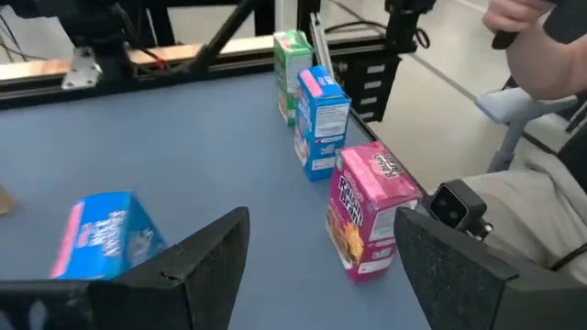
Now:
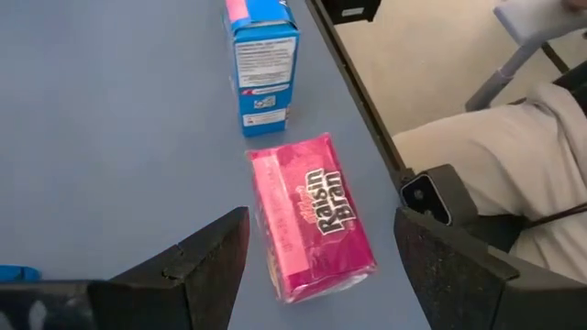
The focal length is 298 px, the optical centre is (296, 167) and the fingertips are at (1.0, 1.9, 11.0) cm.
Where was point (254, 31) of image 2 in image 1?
[326, 101]
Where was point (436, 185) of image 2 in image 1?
[455, 193]
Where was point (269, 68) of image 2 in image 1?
[333, 123]
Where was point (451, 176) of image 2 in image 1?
[466, 189]
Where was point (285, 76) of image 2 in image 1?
[341, 129]
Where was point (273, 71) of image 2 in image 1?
[335, 126]
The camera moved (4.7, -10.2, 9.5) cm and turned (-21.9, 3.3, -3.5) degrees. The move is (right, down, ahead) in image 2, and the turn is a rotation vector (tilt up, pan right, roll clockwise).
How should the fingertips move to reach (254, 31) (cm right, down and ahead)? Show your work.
Same point in image 1: (326, 101)
Lens distortion: small
Corrected for the turn = (326, 101) rotated by (21.9, -3.3, 3.5) degrees = (321, -34)
Parallax in x = 321 − 254 = 67 px
Pixels from centre = 321 − 296 = 25 px
Depth = (focal length × move right − pixels from centre × move ahead) ÷ parallax = (298 × 4.7 − 25 × 9.5) ÷ 67 = (1400.6 − 237.5) ÷ 67 = 1163.1 ÷ 67 = 17.4 cm
Right of the camera = (x − centre x) × depth ÷ focal length = (254 − 296) × 17.4 ÷ 298 = -2.5 cm
Down from the camera = (y − centre y) × depth ÷ focal length = (31 − 167) × 17.4 ÷ 298 = -7.9 cm
From the fingertips = (right, down, depth) − fingertips = (-2.5, -7.9, 17.4) − (1.0, 1.9, 11.0) = (-3.5, -9.8, 6.4) cm
Between the fingers? no
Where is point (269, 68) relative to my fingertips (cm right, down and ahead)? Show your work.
Same point in image 1: (333, 123)
Lens distortion: small
Corrected for the turn = (333, 123) rotated by (21.9, -3.3, 3.5) degrees = (326, -4)
Parallax in y = -4 − 68 = -72 px
Pixels from centre = -4 − 167 = -171 px
Depth = (focal length × move down − pixels from centre × move ahead) ÷ parallax = (298 × (-10.2) − (-171) × 9.5) ÷ (-72) = (-3039.6 − (-1624.5)) ÷ (-72) = -1415.1 ÷ (-72) = 19.7 cm
Right of the camera = (x − centre x) × depth ÷ focal length = (269 − 296) × 19.7 ÷ 298 = -1.8 cm
Down from the camera = (y − centre y) × depth ÷ focal length = (68 − 167) × 19.7 ÷ 298 = -6.5 cm
From the fingertips = (right, down, depth) − fingertips = (-1.8, -6.5, 19.7) − (1.0, 1.9, 11.0) = (-2.8, -8.4, 8.7) cm
Between the fingers? no
